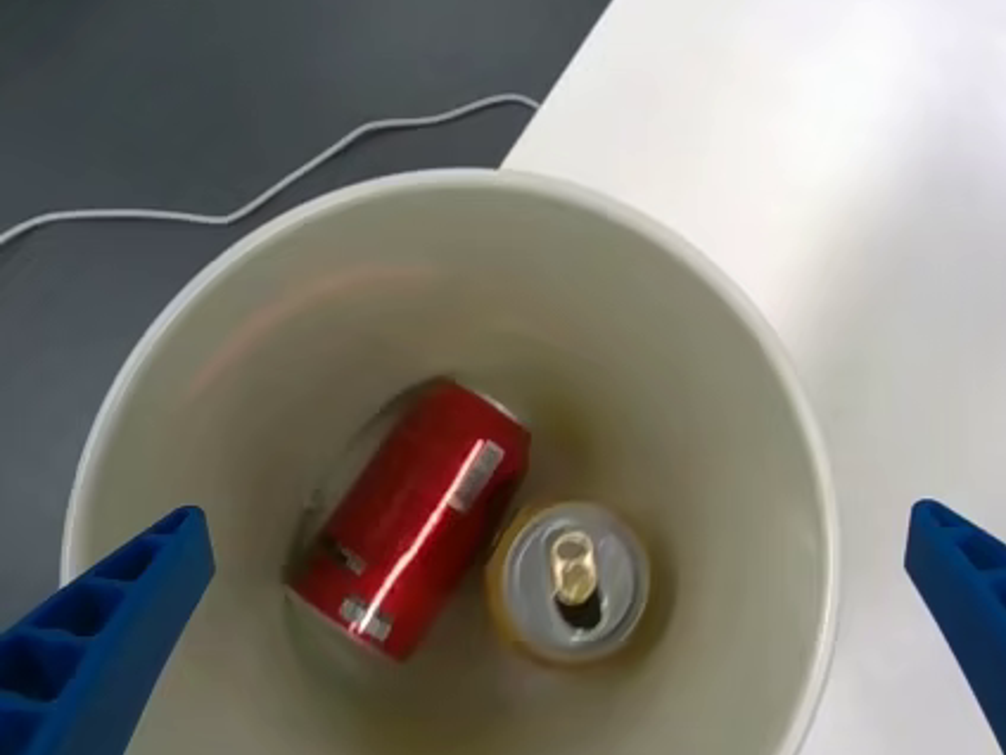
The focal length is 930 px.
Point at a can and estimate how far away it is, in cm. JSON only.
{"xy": [440, 485], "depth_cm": 41.4}
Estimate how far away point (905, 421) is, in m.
0.533
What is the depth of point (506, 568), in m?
0.351
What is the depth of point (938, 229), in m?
0.580
